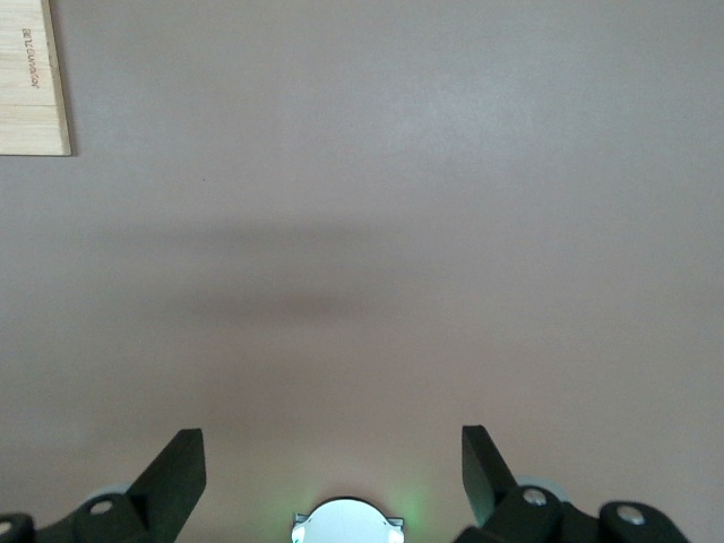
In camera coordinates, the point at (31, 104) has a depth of 577mm.
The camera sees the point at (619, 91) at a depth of 561mm.
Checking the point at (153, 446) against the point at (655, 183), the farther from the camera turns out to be the point at (153, 446).
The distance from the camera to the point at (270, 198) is 612mm.
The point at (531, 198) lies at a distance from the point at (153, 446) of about 706mm.
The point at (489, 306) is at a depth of 638mm.
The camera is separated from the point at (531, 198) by 599mm.
